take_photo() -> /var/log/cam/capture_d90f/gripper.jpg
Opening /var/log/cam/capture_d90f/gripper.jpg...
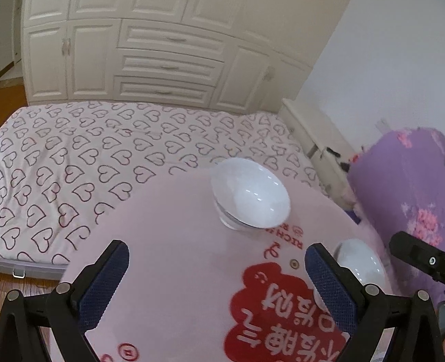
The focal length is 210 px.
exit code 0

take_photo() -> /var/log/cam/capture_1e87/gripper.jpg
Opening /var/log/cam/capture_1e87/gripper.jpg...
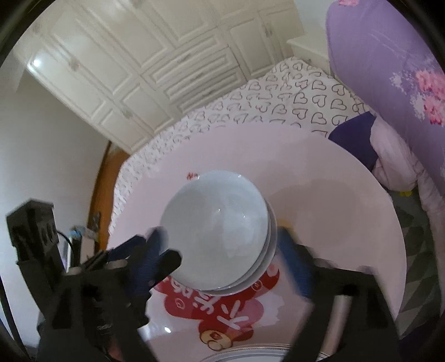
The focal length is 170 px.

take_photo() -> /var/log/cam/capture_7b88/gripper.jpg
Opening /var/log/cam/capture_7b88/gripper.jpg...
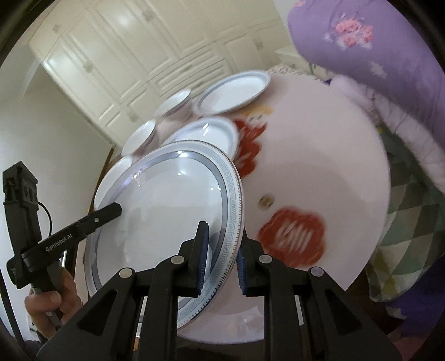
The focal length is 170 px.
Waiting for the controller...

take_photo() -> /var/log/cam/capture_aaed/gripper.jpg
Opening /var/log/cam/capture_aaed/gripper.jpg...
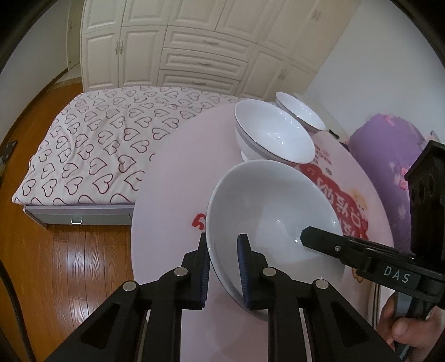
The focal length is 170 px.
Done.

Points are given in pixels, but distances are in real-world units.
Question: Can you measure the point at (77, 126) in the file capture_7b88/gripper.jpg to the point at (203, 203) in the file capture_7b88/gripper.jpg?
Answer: The actual distance between the point at (77, 126) in the file capture_7b88/gripper.jpg and the point at (203, 203) in the file capture_7b88/gripper.jpg is close to 342.6 cm.

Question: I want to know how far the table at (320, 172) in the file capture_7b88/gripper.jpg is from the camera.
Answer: From the look of it, the table at (320, 172) in the file capture_7b88/gripper.jpg is 18.4 cm from the camera.

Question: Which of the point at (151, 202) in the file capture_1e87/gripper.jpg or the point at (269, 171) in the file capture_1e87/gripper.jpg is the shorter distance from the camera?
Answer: Looking at the point at (151, 202) in the file capture_1e87/gripper.jpg and the point at (269, 171) in the file capture_1e87/gripper.jpg, what sits nearer the lens is the point at (269, 171) in the file capture_1e87/gripper.jpg.

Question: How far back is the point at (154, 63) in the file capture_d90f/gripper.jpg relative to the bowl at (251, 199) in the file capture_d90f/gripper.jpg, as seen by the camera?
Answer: The range offset of the point at (154, 63) in the file capture_d90f/gripper.jpg beyond the bowl at (251, 199) in the file capture_d90f/gripper.jpg is 94.9 cm.

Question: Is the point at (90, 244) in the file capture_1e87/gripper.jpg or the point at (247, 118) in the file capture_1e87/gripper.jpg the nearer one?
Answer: Between the point at (90, 244) in the file capture_1e87/gripper.jpg and the point at (247, 118) in the file capture_1e87/gripper.jpg, the one more in the foreground is the point at (247, 118) in the file capture_1e87/gripper.jpg.

